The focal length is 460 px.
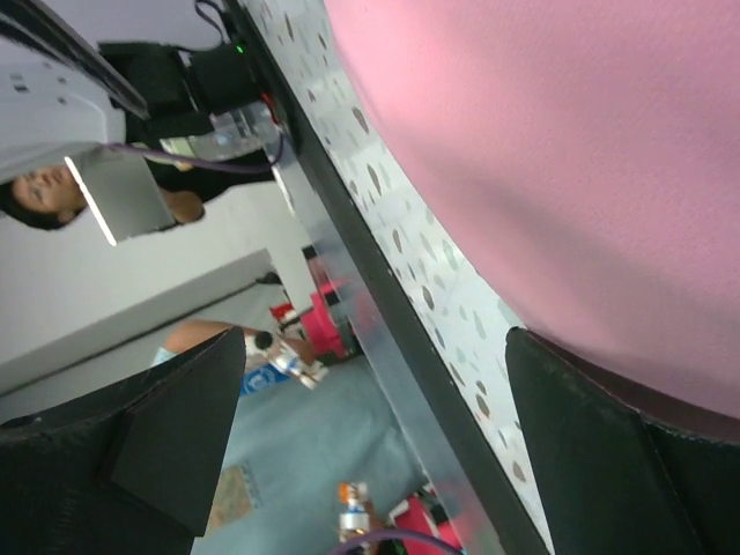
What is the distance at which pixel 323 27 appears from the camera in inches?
9.04

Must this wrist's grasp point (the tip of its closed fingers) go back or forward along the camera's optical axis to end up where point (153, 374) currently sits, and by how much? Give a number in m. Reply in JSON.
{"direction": "back", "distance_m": 0.047}

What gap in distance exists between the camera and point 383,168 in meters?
0.243

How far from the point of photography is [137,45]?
40.8 centimetres

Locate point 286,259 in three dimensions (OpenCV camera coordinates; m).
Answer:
(-0.528, -0.142, 2.588)

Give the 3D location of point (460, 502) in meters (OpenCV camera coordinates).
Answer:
(0.092, 0.245, 0.508)

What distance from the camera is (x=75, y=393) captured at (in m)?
2.666

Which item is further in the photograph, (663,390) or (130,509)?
(663,390)

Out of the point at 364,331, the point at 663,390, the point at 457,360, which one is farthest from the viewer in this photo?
the point at 364,331

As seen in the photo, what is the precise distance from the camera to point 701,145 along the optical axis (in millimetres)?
70

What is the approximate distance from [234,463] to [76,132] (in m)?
0.783

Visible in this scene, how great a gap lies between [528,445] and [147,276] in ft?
8.779

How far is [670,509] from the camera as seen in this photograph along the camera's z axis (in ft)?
0.220

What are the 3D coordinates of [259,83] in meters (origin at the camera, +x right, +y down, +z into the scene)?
(-0.118, -0.198, 0.446)

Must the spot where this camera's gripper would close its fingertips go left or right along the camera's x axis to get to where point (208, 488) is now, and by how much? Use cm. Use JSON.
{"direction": "left", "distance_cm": 4.3}

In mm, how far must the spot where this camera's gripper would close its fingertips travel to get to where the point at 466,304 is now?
77

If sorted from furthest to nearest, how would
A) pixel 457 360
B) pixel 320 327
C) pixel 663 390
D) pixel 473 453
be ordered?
pixel 320 327, pixel 473 453, pixel 457 360, pixel 663 390

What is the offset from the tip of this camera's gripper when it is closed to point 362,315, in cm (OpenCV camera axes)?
(-2.1, 2.2, 45.3)

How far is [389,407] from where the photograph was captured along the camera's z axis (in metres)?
1.049

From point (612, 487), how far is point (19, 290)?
9.774 ft

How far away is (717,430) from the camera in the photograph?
0.068m

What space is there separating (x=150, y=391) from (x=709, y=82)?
0.360 ft

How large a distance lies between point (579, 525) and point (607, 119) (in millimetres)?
84

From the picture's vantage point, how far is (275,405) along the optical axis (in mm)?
1054

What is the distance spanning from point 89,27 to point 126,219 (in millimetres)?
472

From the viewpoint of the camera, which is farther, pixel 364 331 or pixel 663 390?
pixel 364 331

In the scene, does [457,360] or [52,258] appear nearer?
[457,360]
